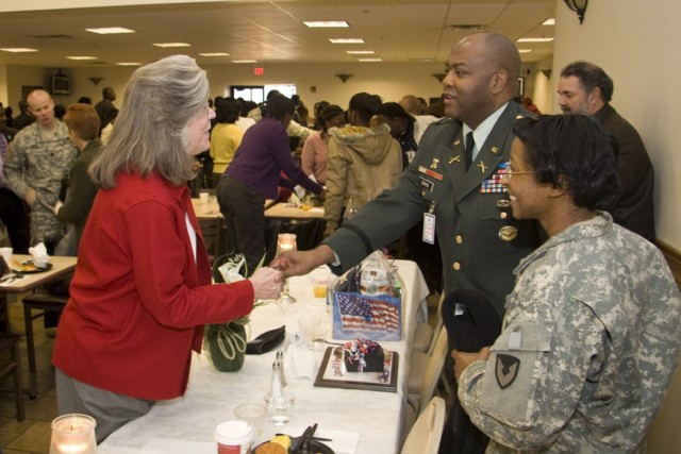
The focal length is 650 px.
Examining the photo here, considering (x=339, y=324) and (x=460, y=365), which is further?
(x=339, y=324)

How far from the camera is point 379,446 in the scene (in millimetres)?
1723

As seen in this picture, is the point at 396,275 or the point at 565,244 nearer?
the point at 565,244

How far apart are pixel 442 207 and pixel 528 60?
17.2 m

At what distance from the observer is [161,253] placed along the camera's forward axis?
165 centimetres

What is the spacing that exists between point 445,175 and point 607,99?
159 centimetres

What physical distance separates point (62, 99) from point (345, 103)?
983cm

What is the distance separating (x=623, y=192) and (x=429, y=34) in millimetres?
9601

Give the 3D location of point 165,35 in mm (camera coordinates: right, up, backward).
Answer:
(-3180, 3480, -11734)

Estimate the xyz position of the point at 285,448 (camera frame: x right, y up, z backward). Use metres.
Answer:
(-0.13, -0.53, -1.56)

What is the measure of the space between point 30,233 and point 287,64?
1580cm

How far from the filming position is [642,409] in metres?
1.50

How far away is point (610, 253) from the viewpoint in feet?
4.55

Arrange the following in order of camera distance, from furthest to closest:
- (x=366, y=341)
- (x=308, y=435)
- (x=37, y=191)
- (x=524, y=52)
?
1. (x=524, y=52)
2. (x=37, y=191)
3. (x=366, y=341)
4. (x=308, y=435)

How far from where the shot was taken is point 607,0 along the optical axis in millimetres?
3855

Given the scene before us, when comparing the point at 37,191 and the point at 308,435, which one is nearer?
the point at 308,435

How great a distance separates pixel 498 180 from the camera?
7.21 ft

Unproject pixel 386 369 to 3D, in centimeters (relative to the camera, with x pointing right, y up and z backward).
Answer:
(15, -48, -216)

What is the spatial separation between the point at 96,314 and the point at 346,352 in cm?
83

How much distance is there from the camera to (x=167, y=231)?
5.49ft

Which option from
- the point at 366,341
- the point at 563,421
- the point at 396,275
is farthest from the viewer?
the point at 396,275

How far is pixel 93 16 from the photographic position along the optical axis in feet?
30.8

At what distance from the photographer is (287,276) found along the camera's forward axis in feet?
7.52
